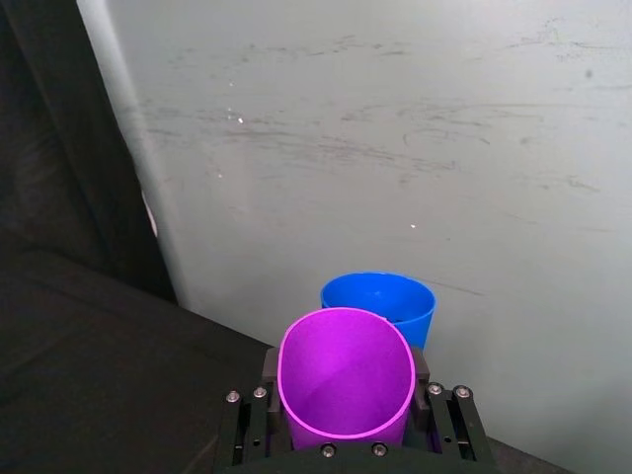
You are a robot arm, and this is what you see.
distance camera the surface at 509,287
approx. 53.2 centimetres
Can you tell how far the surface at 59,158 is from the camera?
approx. 69.7 centimetres
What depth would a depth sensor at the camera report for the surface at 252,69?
approx. 61.6 centimetres
